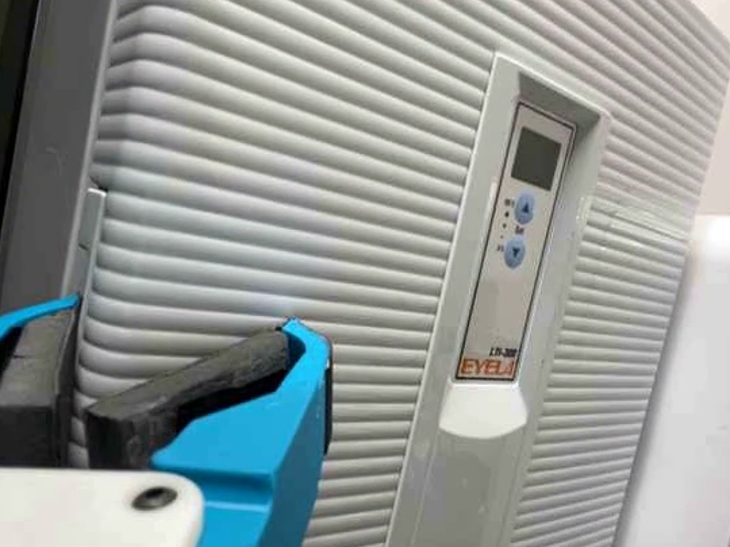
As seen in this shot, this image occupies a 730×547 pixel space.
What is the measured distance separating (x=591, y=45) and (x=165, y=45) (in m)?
0.176

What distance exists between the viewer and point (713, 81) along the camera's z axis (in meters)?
0.324

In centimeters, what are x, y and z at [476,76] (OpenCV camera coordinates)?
(3.9, -6.9, 21.3)

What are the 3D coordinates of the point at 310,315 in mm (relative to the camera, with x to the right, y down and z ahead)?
(-17, 13, 192)

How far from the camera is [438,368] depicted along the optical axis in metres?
0.233

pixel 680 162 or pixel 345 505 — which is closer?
pixel 345 505

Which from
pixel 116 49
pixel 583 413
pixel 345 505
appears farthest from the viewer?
pixel 583 413

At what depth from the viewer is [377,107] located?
0.191m

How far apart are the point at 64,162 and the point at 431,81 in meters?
0.119

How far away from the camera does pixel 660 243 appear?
0.323 m

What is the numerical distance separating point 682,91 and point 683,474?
0.208 meters

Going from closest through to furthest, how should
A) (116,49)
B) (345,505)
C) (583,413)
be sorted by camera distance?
(116,49) < (345,505) < (583,413)

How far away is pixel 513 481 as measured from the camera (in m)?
0.277

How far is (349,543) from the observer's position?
223mm

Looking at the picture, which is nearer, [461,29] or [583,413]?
[461,29]

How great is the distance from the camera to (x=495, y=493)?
10.66 inches

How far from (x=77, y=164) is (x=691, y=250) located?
328mm

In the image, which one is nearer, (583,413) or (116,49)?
(116,49)

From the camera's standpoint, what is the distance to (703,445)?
33.9 cm

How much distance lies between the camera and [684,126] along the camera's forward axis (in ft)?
1.030

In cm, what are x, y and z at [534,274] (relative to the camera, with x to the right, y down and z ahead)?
(7.3, 0.1, 26.2)

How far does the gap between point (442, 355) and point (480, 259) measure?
0.132ft
